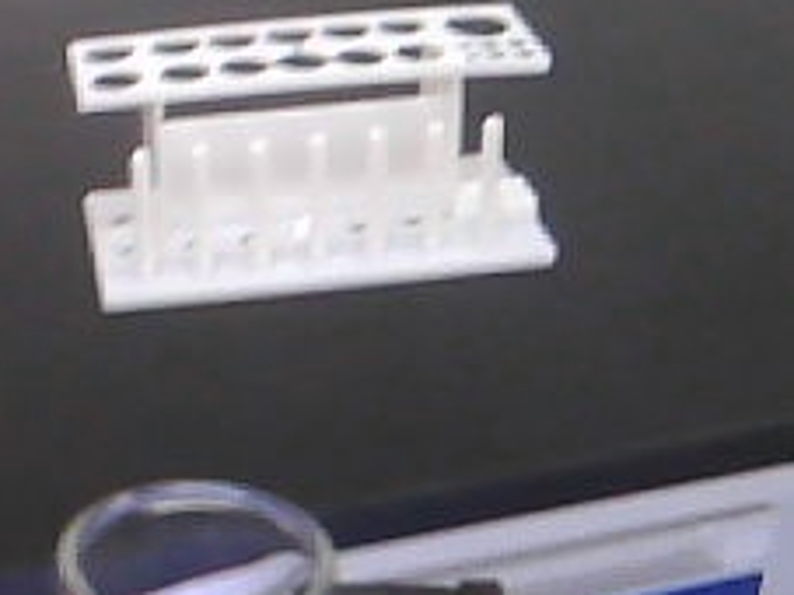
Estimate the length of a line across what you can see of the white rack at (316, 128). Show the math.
Real size: about 13.3 cm
Opposite edges: (305, 19), (332, 287)
Size in pixels = sqrt((332 - 305)^2 + (287 - 19)^2) = 269 px
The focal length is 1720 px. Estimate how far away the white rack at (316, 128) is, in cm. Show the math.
Depth = focal length * real size / size in pixels = 1720 * 13.3 / 269 = 85.0 cm
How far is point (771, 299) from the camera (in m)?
0.784
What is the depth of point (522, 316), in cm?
77.9
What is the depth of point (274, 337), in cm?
77.2
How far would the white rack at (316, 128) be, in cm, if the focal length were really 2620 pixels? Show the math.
Depth = focal length * real size / size in pixels = 2620 * 13.3 / 269 = 129.5 cm
